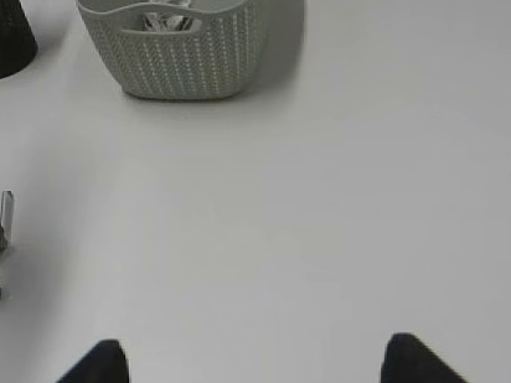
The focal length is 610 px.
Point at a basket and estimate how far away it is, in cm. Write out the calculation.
Location: (206, 62)
Opposite edges: (93, 41), (264, 41)
Size in pixels = 264 - 93 = 171 px
True size ≈ 14.0 cm
Depth = focal length · true size / size in pixels = 610 · 14.0 / 171 = 49.9 cm
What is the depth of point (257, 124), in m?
0.51
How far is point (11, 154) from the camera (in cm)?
50.6
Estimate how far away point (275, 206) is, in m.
0.45
